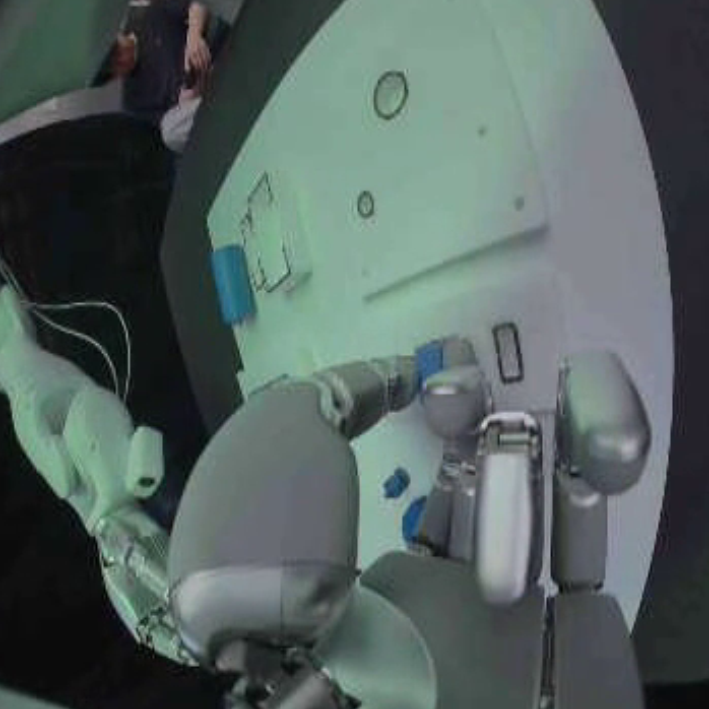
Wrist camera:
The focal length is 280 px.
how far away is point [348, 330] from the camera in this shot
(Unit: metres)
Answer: 0.182
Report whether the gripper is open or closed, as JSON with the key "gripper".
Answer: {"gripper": "closed"}
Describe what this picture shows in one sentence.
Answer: A grey robotic hand reaches over a pale table holding a board with outlined holes and a few blue objects, with a white robot arm and part of a person off to the left.
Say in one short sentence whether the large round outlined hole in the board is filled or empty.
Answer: The large round hole looks empty.
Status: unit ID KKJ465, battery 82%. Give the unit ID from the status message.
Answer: KKJ465
